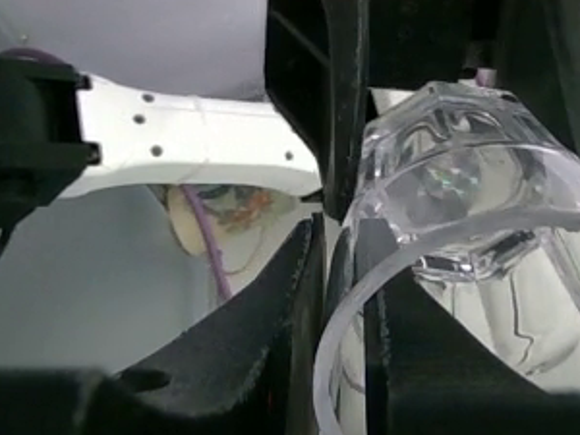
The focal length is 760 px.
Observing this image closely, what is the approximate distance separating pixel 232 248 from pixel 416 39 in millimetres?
769

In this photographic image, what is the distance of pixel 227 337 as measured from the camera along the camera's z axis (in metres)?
0.091

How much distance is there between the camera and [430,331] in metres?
0.091

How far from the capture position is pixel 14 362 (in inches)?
23.31

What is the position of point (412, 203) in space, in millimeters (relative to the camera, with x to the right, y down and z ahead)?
(20, -2, 123)

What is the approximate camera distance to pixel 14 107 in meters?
0.420

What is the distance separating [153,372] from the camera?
79 mm

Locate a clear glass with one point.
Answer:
(507, 238)

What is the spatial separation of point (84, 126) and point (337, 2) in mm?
304

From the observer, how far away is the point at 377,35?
0.720 feet

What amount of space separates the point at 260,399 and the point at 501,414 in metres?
0.039

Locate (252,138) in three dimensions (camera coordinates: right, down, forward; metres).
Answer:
(-0.025, -0.054, 0.518)

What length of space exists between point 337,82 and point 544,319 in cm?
6.5

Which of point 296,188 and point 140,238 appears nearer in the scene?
point 296,188

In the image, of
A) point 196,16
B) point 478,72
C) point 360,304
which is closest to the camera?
point 360,304

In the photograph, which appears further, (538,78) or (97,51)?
(97,51)

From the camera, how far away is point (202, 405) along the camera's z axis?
0.216 ft

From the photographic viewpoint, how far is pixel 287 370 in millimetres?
83
